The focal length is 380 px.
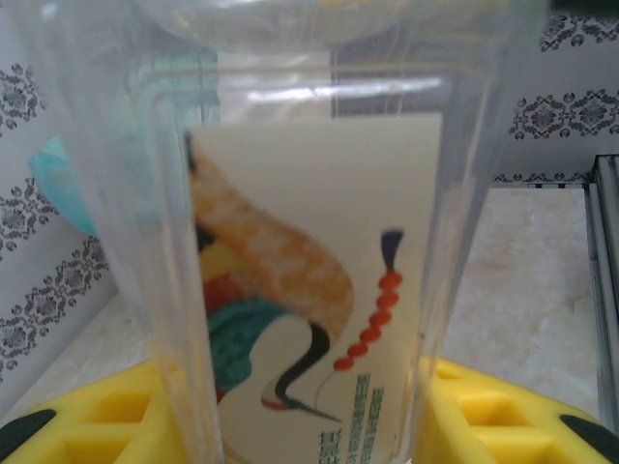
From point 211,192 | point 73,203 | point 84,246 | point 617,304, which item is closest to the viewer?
point 211,192

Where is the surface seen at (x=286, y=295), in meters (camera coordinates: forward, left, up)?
(0.061, 0.003, -0.010)

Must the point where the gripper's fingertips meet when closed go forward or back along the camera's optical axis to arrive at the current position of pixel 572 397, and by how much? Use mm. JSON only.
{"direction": "forward", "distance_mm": 250}

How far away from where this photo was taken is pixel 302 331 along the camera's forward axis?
6.4cm

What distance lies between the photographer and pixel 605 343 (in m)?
0.37

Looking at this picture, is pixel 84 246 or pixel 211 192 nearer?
pixel 211 192

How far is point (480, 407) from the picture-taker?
0.231 ft

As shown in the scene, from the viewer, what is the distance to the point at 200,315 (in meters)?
0.06

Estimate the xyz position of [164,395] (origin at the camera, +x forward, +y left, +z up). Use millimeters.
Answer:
(69, 25, -30)

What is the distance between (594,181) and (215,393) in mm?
682

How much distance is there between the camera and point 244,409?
0.228 feet

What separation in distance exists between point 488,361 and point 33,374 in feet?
2.14

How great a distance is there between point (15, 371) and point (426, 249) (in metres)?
0.71

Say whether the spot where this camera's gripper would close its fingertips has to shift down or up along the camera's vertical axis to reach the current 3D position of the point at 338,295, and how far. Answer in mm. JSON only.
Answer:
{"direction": "up", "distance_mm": 25}

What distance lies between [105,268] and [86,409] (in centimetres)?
70.0

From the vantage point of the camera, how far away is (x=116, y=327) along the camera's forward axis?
0.62 meters

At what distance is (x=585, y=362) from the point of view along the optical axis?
0.36 m

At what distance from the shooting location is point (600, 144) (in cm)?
55.3

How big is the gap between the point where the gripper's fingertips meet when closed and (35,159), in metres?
0.40

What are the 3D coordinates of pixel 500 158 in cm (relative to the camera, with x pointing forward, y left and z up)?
(62.8, -32.8, 12.8)

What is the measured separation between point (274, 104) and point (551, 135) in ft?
2.16

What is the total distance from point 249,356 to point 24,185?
65.8 centimetres

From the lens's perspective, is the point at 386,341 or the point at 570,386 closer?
the point at 386,341

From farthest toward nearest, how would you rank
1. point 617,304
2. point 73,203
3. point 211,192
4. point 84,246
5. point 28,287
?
1. point 84,246
2. point 28,287
3. point 617,304
4. point 73,203
5. point 211,192

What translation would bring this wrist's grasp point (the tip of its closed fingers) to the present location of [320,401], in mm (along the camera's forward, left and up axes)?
(-23, -2, 3)

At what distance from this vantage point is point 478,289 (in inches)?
18.15

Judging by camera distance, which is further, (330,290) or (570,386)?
(570,386)
